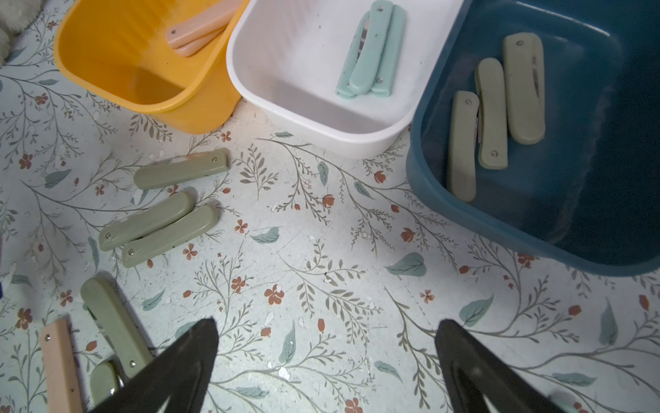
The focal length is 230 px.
From the camera's view, the hand is located, with respect to the yellow box at (107, 71), on the right.
The vertical direction in the image that takes the gripper away from the white box at (286, 53) is down.
The vertical direction in the picture that takes the blue storage box at (589, 214) to the white box at (286, 53) is up.
The yellow box at (107, 71), as compared with the white box at (286, 53), is found further to the left in the image.
